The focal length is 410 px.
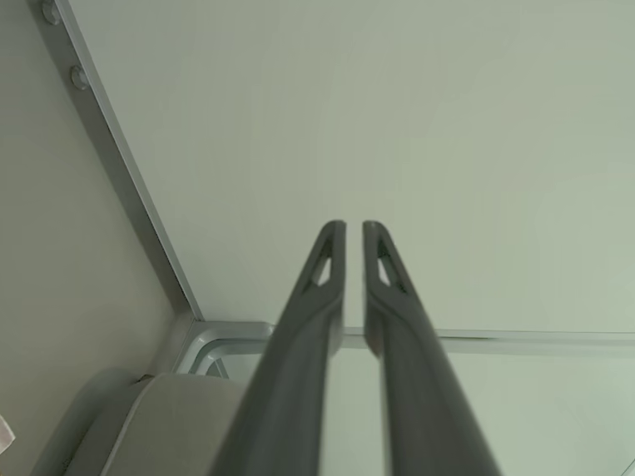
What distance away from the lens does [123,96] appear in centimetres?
62.2

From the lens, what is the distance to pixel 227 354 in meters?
1.028

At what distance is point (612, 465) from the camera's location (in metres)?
1.173

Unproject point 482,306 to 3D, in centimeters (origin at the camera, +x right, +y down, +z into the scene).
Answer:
(33.9, 14.1, 82.1)

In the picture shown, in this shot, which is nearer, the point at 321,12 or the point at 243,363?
the point at 321,12

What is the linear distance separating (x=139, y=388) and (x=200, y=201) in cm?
32.9

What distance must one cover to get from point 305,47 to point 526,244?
49.9 centimetres

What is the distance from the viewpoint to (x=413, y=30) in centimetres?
49.8

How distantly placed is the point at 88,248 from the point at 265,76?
43.0cm

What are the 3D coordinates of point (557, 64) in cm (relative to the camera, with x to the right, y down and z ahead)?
(31.3, -22.6, 49.1)

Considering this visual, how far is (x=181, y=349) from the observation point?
93.7 centimetres

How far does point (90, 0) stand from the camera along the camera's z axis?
0.532 m

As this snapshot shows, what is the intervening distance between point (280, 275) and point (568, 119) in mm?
576

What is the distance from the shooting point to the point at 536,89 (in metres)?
0.518

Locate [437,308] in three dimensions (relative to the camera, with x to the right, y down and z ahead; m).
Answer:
(0.252, 0.147, 0.844)

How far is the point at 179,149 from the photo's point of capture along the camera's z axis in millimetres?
672

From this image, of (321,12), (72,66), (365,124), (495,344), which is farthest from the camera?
(495,344)

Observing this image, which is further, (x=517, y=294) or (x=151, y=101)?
(x=517, y=294)

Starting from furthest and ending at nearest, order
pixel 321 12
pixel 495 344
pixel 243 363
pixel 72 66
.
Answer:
pixel 243 363
pixel 495 344
pixel 72 66
pixel 321 12

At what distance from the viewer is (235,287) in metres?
0.882

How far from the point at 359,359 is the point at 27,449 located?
25.57 inches

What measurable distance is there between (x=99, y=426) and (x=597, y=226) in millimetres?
869
